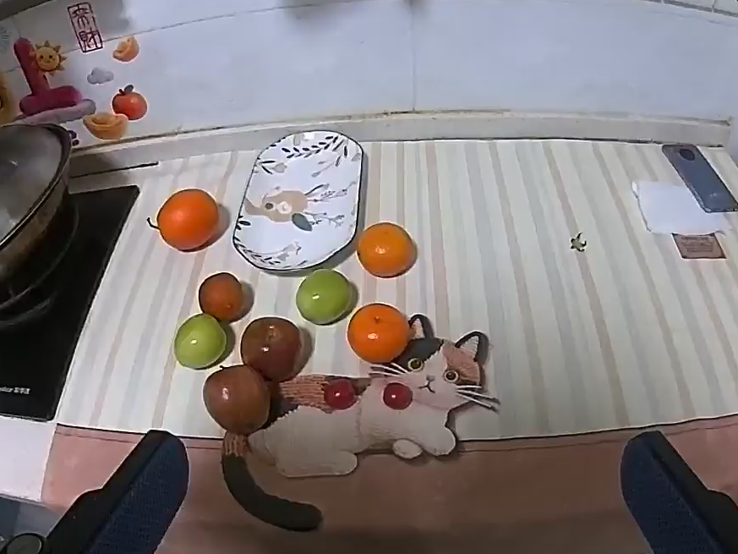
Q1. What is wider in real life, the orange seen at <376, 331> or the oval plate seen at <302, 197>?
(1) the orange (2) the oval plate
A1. 2

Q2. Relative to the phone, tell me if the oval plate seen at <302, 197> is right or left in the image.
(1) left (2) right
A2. 1

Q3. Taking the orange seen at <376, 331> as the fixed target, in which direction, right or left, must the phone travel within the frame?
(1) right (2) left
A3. 2

